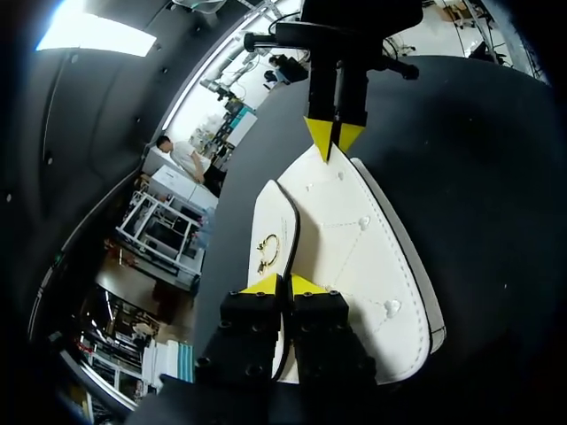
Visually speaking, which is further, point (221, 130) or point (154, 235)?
point (221, 130)

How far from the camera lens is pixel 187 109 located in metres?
4.80

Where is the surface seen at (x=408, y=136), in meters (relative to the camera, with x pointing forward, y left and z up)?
(0.148, -0.127, 0.075)

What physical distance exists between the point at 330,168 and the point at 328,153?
1.4 cm

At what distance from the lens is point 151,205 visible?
11.491ft

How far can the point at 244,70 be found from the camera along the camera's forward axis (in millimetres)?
1993

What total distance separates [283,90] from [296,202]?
1399 millimetres

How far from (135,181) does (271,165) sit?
5573 millimetres

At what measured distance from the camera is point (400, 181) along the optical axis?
13.9 cm

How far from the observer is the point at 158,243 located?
286.9 cm

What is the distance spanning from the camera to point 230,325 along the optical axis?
7.2 cm

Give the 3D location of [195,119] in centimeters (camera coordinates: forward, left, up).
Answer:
(503.6, 282.2, 291.2)

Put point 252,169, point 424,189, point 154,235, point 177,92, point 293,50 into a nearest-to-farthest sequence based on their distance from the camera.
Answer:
point 424,189, point 252,169, point 154,235, point 293,50, point 177,92

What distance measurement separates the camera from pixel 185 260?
341.4 cm

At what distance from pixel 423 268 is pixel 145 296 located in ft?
15.78

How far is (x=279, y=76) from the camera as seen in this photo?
148.40 inches

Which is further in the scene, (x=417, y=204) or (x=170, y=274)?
(x=170, y=274)

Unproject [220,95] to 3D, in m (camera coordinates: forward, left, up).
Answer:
(1.414, 0.579, 1.059)

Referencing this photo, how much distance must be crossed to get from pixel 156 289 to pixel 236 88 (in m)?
5.77

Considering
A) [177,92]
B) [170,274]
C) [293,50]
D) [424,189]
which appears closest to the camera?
[424,189]

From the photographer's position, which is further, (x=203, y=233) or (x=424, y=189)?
(x=203, y=233)

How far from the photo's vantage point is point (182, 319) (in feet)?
10.33

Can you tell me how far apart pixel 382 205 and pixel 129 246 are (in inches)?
135.58
